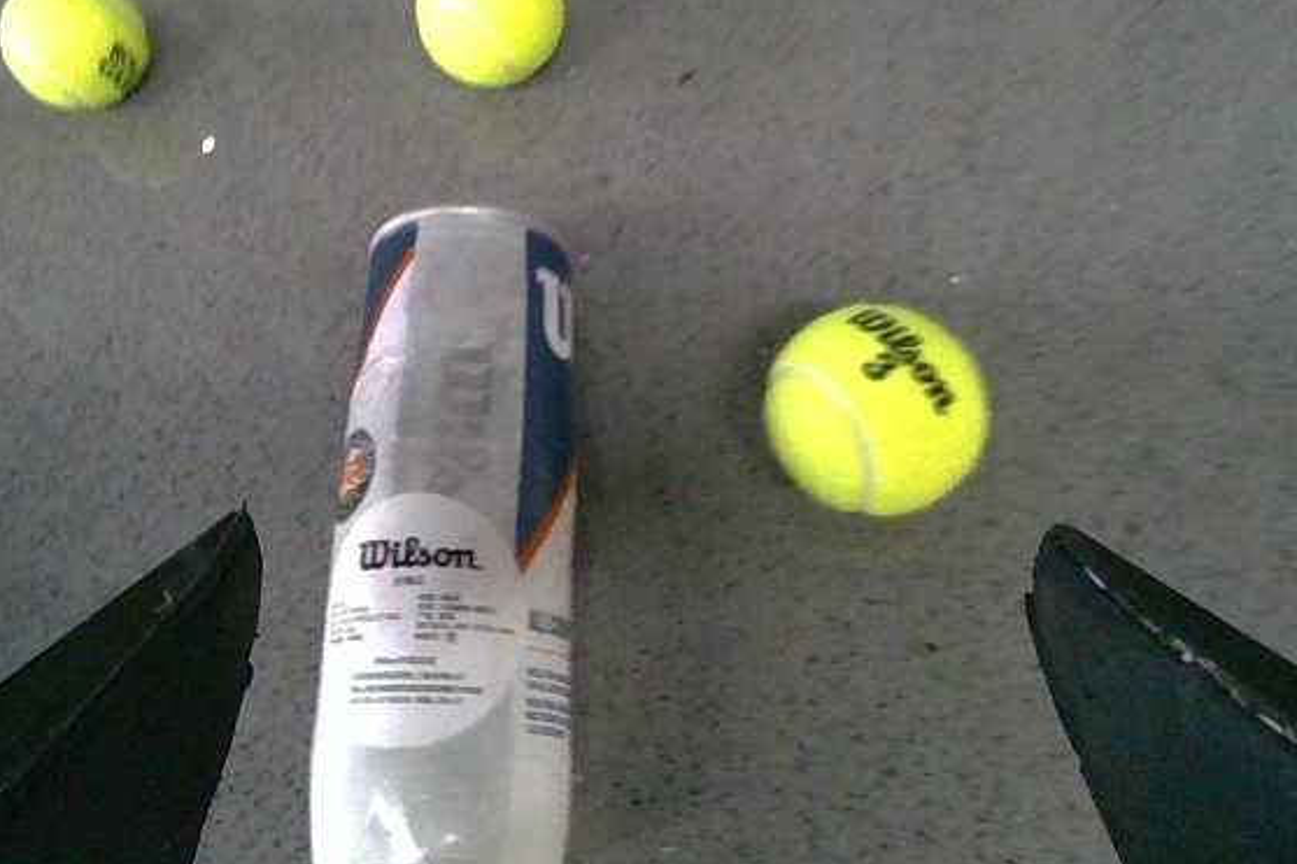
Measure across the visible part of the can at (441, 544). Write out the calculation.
Real size ≈ 7.1 cm
Endpoints: (332, 543), (572, 547)
Apparent size = √((572 - 332)² + (547 - 543)²) = 240 px
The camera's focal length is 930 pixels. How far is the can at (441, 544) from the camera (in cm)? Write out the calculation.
Depth = focal length · real size / apparent size = 930 · 7.1 / 240 = 27.5 cm
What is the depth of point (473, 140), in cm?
44.1
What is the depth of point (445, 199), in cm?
42.5
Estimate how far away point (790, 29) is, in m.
0.44
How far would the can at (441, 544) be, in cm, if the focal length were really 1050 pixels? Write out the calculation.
Depth = focal length · real size / apparent size = 1050 · 7.1 / 240 = 31.1 cm
